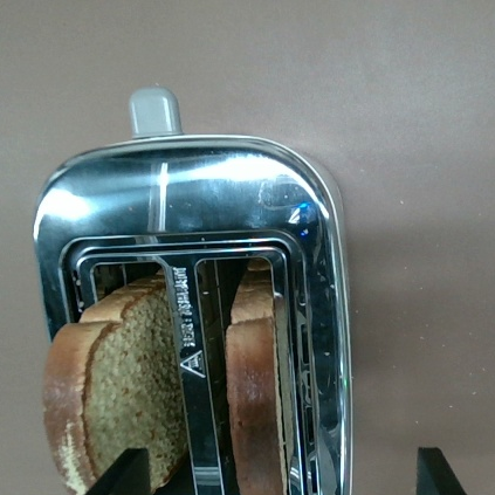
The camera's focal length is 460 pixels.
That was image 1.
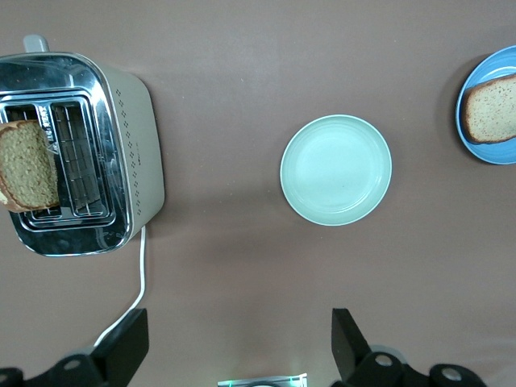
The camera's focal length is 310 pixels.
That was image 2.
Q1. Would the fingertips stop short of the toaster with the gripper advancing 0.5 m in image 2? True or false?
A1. false

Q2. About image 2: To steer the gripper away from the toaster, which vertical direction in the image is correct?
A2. down

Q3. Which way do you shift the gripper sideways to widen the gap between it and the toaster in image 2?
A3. right

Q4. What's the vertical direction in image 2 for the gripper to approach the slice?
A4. up

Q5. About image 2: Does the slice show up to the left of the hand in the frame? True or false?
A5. true

